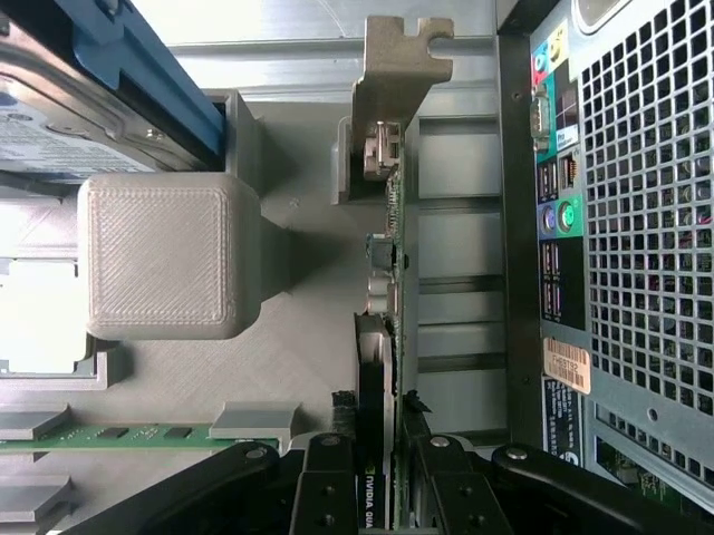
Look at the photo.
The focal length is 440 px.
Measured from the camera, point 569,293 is 7 inches away.
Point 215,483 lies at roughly 3 inches from the camera.
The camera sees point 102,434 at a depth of 8 inches.
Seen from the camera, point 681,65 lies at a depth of 5 inches.
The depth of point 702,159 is 4 inches.
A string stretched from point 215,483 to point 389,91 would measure 4 inches.
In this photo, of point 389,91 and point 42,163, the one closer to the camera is point 389,91.
